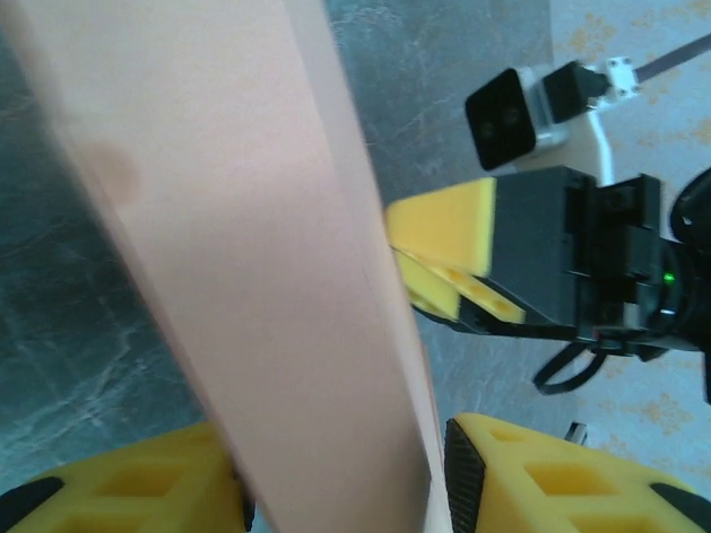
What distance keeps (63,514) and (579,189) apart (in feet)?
0.61

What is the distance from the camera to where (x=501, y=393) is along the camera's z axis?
373 millimetres

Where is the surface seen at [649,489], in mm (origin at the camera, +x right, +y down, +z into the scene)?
(40, 31, 61)

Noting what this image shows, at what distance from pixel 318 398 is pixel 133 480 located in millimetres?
32

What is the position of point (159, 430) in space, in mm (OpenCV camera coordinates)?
(-61, 51, 136)

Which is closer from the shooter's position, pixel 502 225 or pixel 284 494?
pixel 284 494

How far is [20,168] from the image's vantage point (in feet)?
0.36

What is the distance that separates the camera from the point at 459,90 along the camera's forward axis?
1.053 ft

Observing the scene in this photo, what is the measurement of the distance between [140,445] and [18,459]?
61 mm

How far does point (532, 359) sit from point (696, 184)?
0.880 feet

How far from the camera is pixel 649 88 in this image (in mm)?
536

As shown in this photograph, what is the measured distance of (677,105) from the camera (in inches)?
20.49

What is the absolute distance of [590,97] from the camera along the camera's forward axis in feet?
0.65

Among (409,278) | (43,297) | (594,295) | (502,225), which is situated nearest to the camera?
(43,297)

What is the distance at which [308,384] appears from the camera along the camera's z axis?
68 millimetres

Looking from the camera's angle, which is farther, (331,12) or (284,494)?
(331,12)

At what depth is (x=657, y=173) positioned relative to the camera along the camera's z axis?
540mm

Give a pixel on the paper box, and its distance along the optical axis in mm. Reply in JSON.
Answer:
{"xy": [252, 258], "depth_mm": 61}
